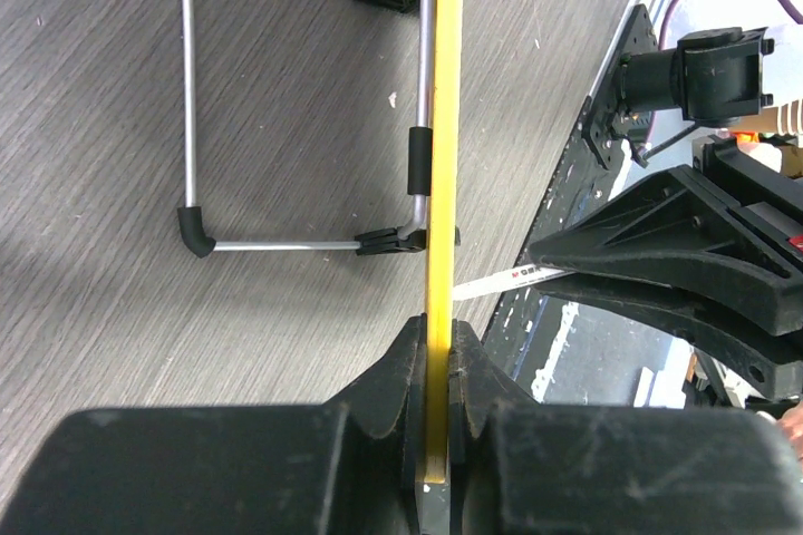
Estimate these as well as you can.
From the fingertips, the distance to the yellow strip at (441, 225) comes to 5 cm.
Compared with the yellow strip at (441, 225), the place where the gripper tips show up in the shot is lower.
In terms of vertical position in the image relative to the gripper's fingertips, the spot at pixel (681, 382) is further down.
